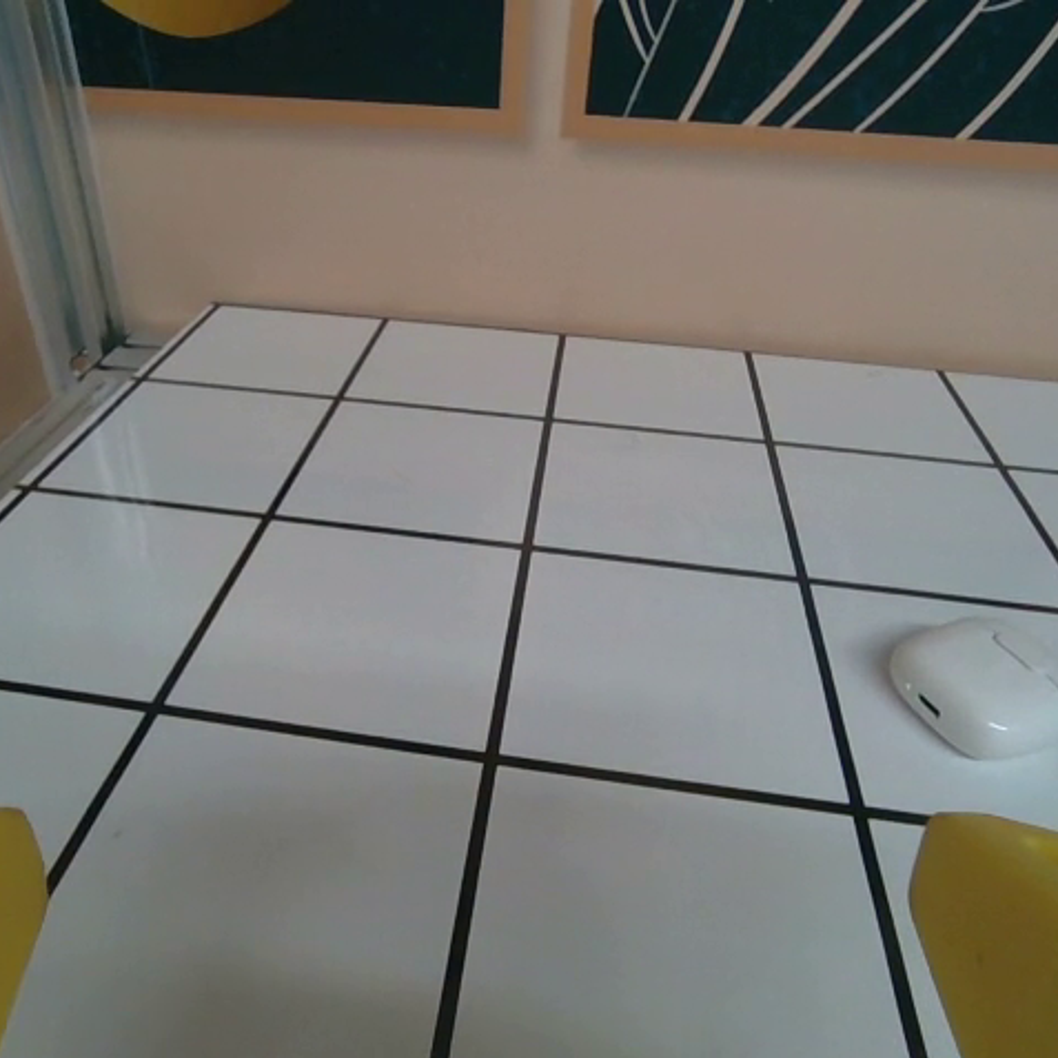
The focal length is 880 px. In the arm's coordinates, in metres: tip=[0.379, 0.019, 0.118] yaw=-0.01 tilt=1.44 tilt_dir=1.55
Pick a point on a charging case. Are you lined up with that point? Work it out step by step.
Charging case: at (983, 686)
Where the gripper would land if lowered straight down: below the image
Offset right in the image ≈ 0.152 m
Offset up in the image ≈ 0.127 m
Image right, in the arm's axes = (cos(yaw), sin(yaw)) = (cos(-0.01), sin(-0.01)) = (1.000, -0.010)
Image up, in the arm's axes = (-sin(yaw), cos(yaw)) = (0.010, 1.000)
Move = offset right * image right + offset up * image up = 0.152 * (1.000, -0.010) + 0.127 * (0.010, 1.000) = (0.153, 0.125) m
New position = tip + move = (0.379, 0.019) + (0.153, 0.125) = (0.532, 0.144) m
Distance to move = sqrt(0.153^2 + 0.125^2) = 0.198 m
Lined up (within 0.02 m)? 0.198 >= 0.02, so no
